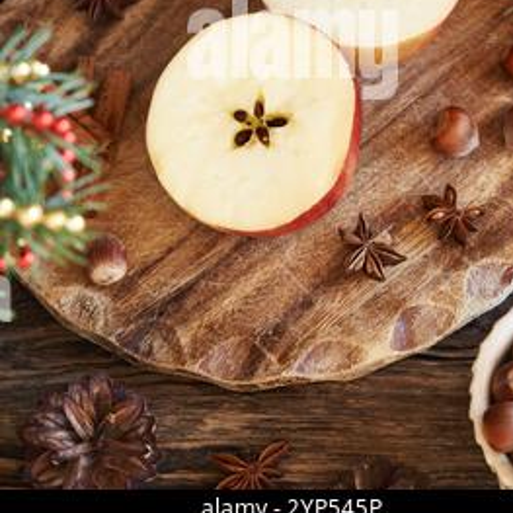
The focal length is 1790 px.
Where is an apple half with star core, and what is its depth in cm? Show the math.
Pixel: (256, 125)
Edges: (223, 229), (289, 18)
Span in the image = √((289 − 223)² + (229 − 18)²) = 221 px
True span ≈ 7.7 cm
Distance = focal length × true span ÷ span in the image = 1790 × 7.7 ÷ 221 = 62.4 cm
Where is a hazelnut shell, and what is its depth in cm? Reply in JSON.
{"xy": [510, 426], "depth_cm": 57.5}
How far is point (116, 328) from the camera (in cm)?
62.3
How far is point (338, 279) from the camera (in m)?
0.628
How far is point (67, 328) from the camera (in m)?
0.641
